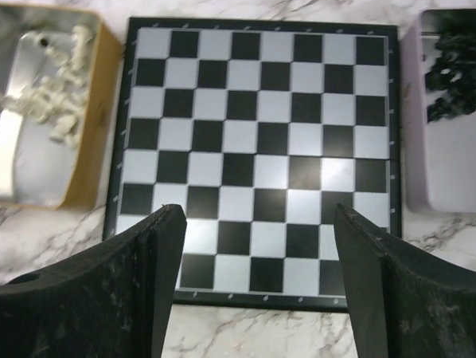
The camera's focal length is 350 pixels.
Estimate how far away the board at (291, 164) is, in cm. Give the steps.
Actual size ≈ 27.5 cm
Edges: (112, 158), (398, 169)
Size in pixels = √((398 − 112)² + (169 − 158)²) = 286 px
Distance = focal length × actual size ÷ size in pixels = 350 × 27.5 ÷ 286 = 33.7 cm
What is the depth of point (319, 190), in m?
0.327
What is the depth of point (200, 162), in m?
0.333
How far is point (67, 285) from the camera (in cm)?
6.7
